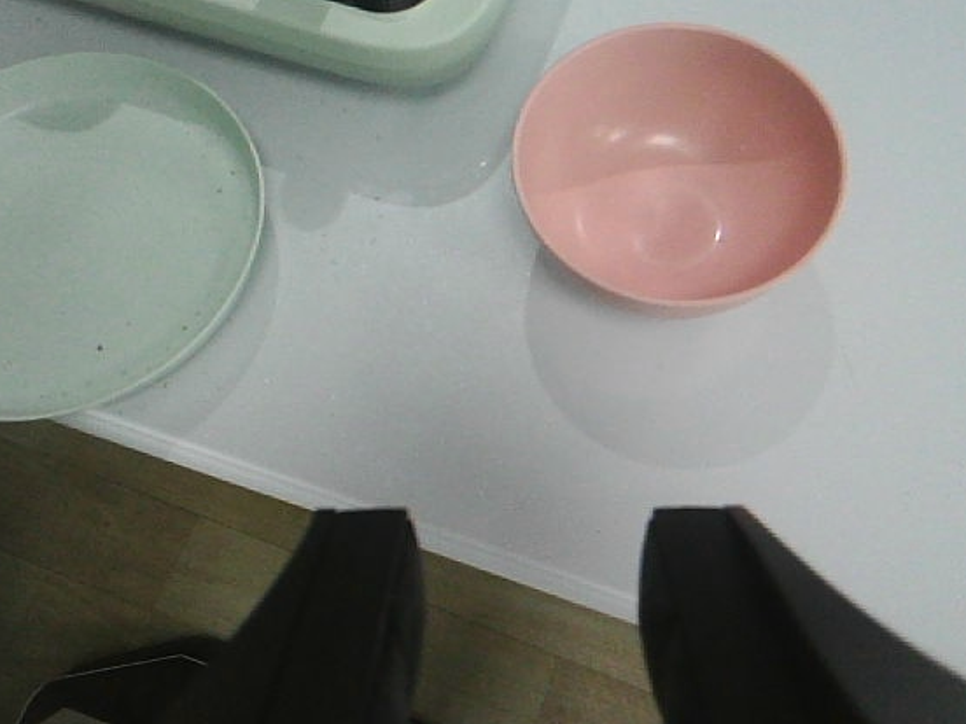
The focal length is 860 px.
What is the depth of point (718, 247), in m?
0.39
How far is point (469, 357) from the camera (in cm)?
38.4
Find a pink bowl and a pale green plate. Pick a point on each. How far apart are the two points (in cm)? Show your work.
Pink bowl: at (678, 154), depth ≈ 40.3 cm
Pale green plate: at (109, 177), depth ≈ 41.1 cm
Difference across the image ≈ 26.8 cm
Depth difference = 41.1 - 40.3 = 0.8 cm
Distance = √(difference across the image² + depth difference²) = √(26.8² + 0.8²) = 26.8 cm
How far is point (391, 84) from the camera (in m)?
0.40
